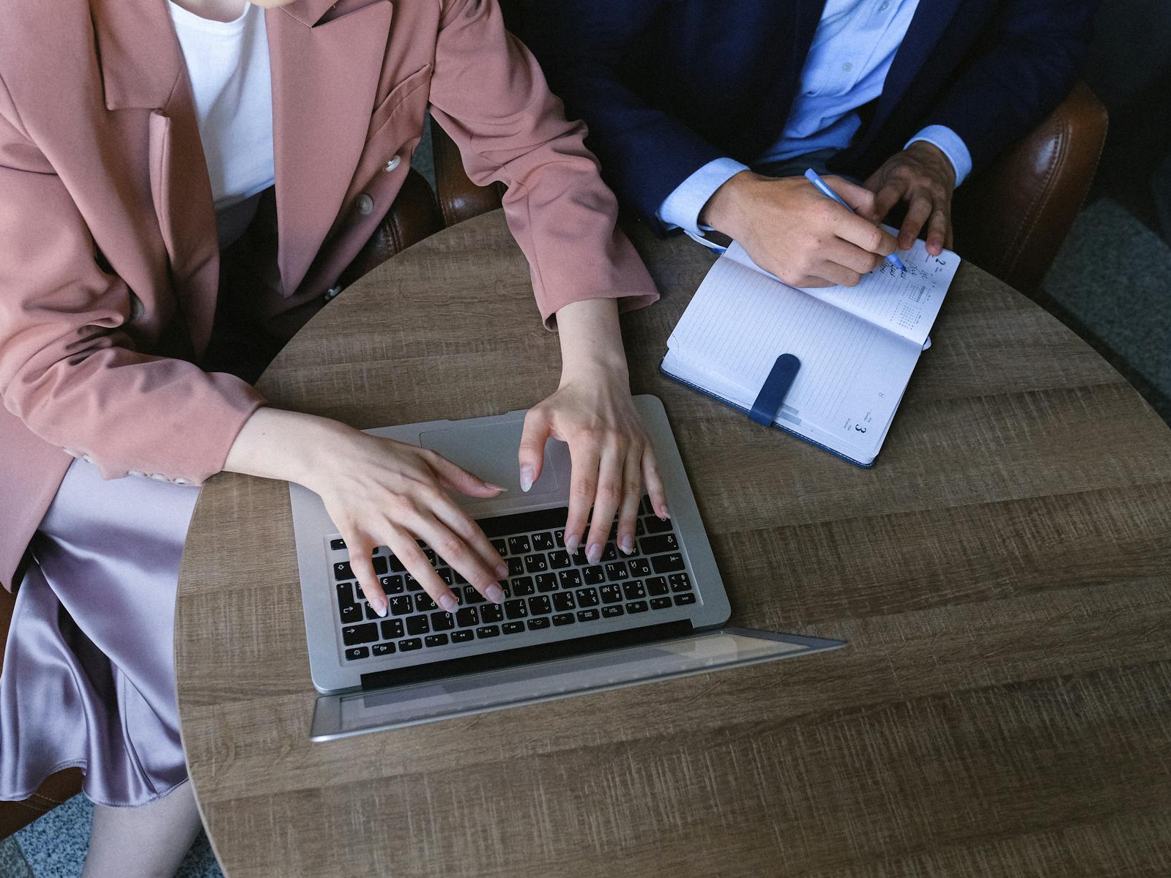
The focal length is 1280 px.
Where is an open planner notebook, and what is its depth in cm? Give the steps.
Pixel: (822, 342)
Edge pixels: (667, 350), (929, 342)
Size in the image = √((929 − 667)² + (350 − 342)²) = 262 px
Real size ≈ 22.2 cm
Distance from the camera = focal length × real size / size in the image = 1280 × 22.2 / 262 = 108.5 cm
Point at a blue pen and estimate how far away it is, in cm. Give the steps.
Pixel: (846, 206)
Edge pixels: (808, 170), (904, 269)
Size in the image = √((904 − 808)² + (269 − 170)²) = 138 px
Real size ≈ 12.1 cm
Distance from the camera = focal length × real size / size in the image = 1280 × 12.1 / 138 = 112.2 cm
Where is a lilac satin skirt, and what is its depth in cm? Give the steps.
Pixel: (95, 644)
Edge pixels: (86, 796), (121, 478)
Size in the image = √((121 − 86)² + (796 − 478)²) = 320 px
Real size ≈ 26.1 cm
Distance from the camera = focal length × real size / size in the image = 1280 × 26.1 / 320 = 104.4 cm
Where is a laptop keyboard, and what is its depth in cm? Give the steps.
Pixel: (524, 590)
Edge pixels: (341, 613), (684, 559)
Size in the image = √((684 − 341)² + (613 − 559)²) = 347 px
Real size ≈ 25.4 cm
Distance from the camera = focal length × real size / size in the image = 1280 × 25.4 / 347 = 93.7 cm
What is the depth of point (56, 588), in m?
1.049
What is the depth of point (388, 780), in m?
0.843
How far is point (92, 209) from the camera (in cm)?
94.0
